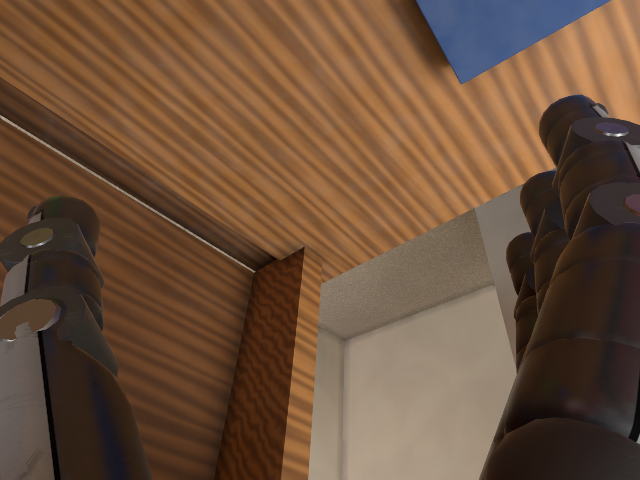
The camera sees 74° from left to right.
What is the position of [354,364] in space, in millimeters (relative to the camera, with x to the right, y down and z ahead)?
(213, 768, 2628)

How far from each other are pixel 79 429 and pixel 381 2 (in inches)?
20.15

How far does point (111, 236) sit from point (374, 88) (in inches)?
18.26

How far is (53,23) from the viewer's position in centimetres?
51.0

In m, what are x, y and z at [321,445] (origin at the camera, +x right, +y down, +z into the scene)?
(0.008, 1.091, 2.263)

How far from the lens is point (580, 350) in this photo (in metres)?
0.05

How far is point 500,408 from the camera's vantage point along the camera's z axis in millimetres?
1887

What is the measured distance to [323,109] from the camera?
578mm

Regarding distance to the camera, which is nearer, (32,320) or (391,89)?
(32,320)

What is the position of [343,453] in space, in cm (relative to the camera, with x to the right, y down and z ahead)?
(12.9, 117.4, 234.4)

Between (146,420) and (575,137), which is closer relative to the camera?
(575,137)

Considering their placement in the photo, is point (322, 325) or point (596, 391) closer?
point (596, 391)

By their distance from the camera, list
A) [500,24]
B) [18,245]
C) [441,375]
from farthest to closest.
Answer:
[441,375], [500,24], [18,245]

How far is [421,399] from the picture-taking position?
2182mm

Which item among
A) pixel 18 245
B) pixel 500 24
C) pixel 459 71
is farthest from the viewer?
pixel 459 71

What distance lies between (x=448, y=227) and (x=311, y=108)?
1.49m

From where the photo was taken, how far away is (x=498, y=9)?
1.397 ft

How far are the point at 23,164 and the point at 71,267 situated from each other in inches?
25.62

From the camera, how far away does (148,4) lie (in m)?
0.49

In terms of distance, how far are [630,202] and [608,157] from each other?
19 millimetres

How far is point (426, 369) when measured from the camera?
225.3 cm

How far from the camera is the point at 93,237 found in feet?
0.41

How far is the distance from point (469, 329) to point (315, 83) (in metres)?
1.94
